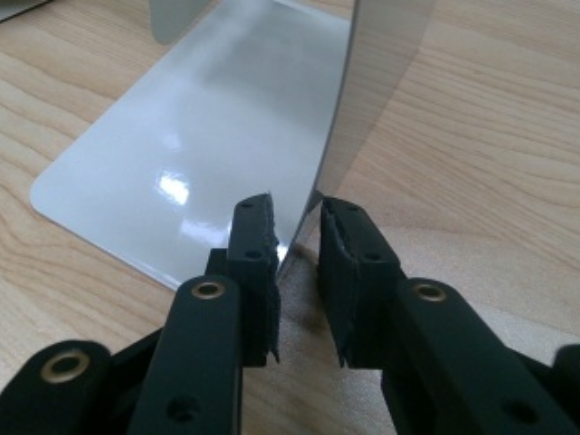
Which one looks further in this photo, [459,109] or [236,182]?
[459,109]

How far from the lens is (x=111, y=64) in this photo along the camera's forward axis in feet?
0.505

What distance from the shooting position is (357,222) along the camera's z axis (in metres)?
0.087

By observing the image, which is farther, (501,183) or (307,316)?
(501,183)

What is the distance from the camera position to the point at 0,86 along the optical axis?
0.475 ft

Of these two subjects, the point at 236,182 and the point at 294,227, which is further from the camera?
the point at 236,182

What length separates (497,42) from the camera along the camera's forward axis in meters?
0.172

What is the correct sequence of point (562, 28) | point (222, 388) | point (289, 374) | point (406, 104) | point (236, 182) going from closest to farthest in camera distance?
1. point (222, 388)
2. point (289, 374)
3. point (236, 182)
4. point (406, 104)
5. point (562, 28)

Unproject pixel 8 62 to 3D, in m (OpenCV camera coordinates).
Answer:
(-0.115, -0.063, 0.152)

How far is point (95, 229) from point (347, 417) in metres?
0.088

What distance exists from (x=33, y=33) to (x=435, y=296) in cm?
18.9

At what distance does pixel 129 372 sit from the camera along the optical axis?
62 mm

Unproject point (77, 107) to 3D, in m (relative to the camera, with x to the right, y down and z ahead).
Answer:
(-0.079, -0.041, 0.141)

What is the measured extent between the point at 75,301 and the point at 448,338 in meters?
0.094

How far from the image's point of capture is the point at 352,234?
0.081m

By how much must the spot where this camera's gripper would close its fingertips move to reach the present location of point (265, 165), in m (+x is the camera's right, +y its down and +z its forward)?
(-0.010, -0.024, 0.019)

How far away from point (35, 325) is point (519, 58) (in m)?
0.199

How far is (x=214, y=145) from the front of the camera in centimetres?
13.5

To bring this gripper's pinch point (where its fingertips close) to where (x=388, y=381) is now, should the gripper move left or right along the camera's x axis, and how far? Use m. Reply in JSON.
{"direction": "right", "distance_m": 0.017}

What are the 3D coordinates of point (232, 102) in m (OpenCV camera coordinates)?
(-0.022, -0.043, 0.146)

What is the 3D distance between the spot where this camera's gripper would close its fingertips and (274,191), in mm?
21

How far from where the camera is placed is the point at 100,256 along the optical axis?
11.2 cm

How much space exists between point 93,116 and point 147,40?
4.6cm

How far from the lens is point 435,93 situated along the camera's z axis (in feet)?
0.506

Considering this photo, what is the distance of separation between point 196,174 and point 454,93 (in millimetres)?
103

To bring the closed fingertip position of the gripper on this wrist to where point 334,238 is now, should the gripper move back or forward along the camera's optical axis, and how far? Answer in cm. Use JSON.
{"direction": "back", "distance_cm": 2.8}

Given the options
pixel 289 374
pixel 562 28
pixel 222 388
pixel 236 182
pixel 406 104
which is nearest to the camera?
pixel 222 388
